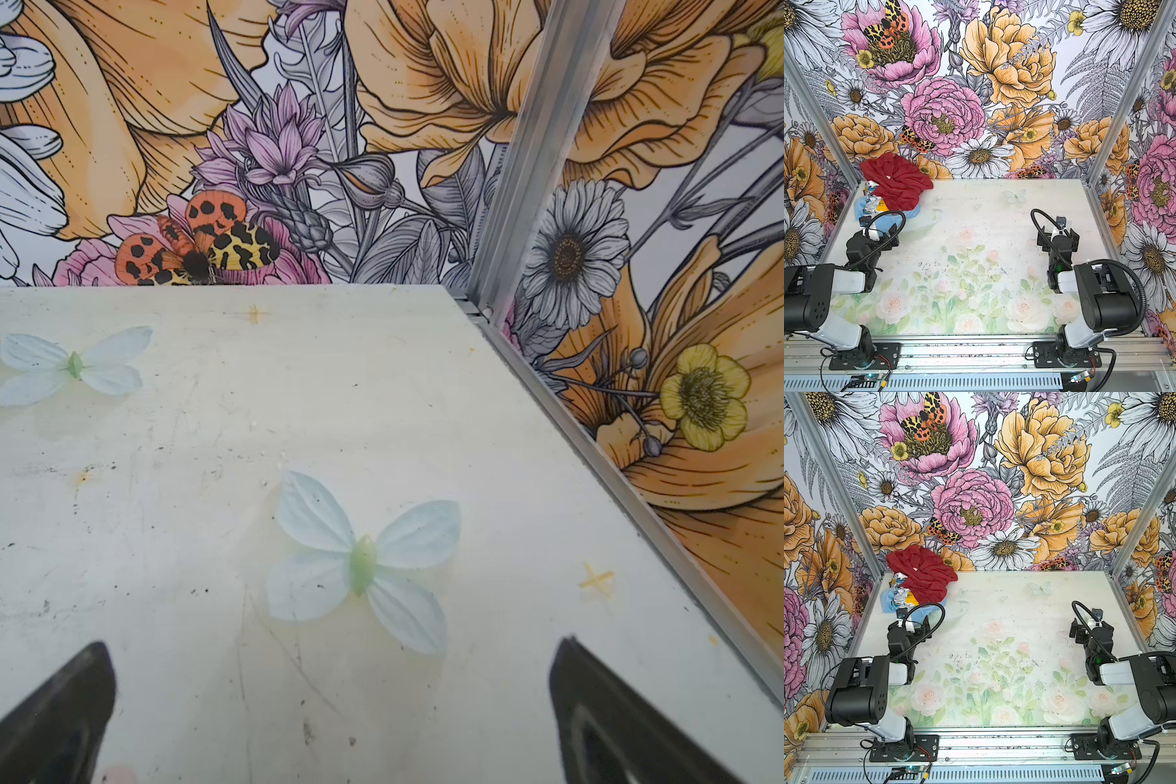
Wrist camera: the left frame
Euclidean distance to the pale printed butterfly at x=358, y=565 from fingertips: 13.1 centimeters.
